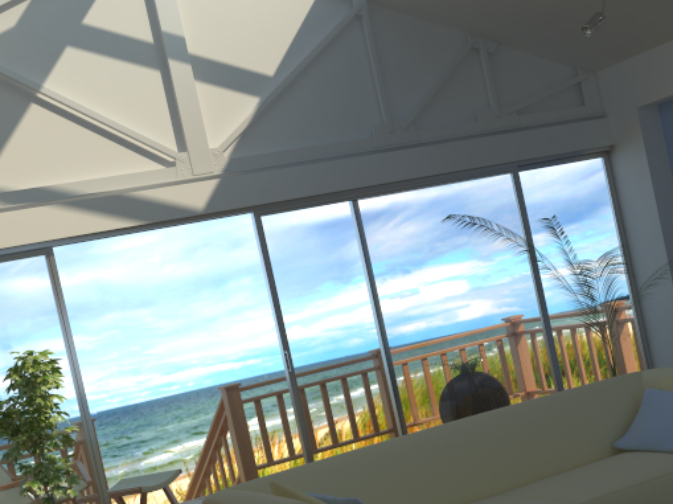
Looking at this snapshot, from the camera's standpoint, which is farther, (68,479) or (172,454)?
(172,454)

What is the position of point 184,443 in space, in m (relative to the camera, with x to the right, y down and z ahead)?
(-1.79, 2.26, 13.76)

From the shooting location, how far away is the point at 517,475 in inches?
203

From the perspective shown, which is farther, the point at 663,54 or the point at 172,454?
the point at 172,454

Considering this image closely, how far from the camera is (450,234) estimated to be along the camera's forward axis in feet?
26.6

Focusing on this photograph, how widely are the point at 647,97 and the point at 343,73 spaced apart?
219 centimetres

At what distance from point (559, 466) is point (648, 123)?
12.9 ft

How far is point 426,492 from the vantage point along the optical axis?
4.96 metres

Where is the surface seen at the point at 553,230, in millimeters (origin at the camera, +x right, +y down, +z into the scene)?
(1580, -152, 8534)

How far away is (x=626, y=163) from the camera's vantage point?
865 cm

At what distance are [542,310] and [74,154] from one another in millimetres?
3421

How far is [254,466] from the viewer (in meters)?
9.37

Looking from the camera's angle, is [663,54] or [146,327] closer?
[663,54]

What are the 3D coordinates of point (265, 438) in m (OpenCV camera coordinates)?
(-0.58, 1.52, 9.48)

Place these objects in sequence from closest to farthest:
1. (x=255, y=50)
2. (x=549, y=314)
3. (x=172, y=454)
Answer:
(x=255, y=50) → (x=549, y=314) → (x=172, y=454)

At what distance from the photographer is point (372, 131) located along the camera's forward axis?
7.97 metres

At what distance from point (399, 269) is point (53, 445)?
2711 mm

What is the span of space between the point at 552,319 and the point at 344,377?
175 centimetres

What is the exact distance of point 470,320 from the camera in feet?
26.5

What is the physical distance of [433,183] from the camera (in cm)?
807

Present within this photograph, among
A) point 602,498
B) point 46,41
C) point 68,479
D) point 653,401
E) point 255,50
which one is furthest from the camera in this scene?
point 255,50

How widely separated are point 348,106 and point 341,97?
0.08 meters

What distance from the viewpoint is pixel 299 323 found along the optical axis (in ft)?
24.7
